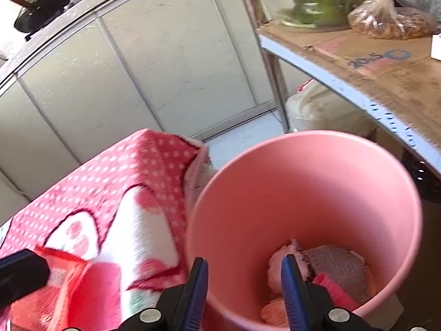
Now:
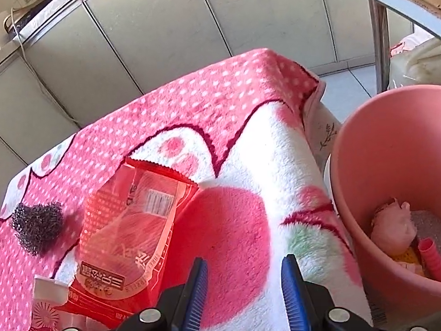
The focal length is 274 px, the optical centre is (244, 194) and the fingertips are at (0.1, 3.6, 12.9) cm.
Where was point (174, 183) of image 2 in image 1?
[67, 263]
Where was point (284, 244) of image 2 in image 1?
[127, 305]
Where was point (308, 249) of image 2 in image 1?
[140, 307]
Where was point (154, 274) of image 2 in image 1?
[56, 328]
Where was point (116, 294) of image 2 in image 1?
out of view
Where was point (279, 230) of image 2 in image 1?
[126, 295]
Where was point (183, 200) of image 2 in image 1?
[74, 275]
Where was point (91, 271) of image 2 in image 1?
[16, 329]
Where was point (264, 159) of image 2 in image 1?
[123, 239]
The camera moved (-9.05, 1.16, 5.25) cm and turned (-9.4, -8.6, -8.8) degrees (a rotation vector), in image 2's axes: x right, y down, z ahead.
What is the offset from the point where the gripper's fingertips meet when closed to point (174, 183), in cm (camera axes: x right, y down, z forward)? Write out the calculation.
Match in image 1: (67, 263)
Lens distortion: too large to triangulate
Depth by eye: about 19.6 cm
Right of the camera = (x - centre x) * depth / focal length = (174 - 244) * 19.6 / 274 = -5.0 cm
Down from the camera = (y - centre y) * depth / focal length = (183 - 194) * 19.6 / 274 = -0.8 cm
Offset = (right, down, depth) - fingertips = (-5.0, -0.8, 19.6) - (0.1, 3.6, 12.9) = (-5.1, -4.4, 6.7) cm
Between the fingers? no
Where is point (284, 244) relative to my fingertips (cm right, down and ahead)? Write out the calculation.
Match in image 1: (127, 305)
Lens distortion: too large to triangulate
Depth by eye: about 14.9 cm
Right of the camera = (x - centre x) * depth / focal length = (284 - 244) * 14.9 / 274 = 2.2 cm
Down from the camera = (y - centre y) * depth / focal length = (244 - 194) * 14.9 / 274 = 2.7 cm
Offset = (right, down, depth) - fingertips = (2.2, 2.7, 14.9) - (0.1, 3.6, 12.9) = (2.1, -0.9, 2.0) cm
Between the fingers? no
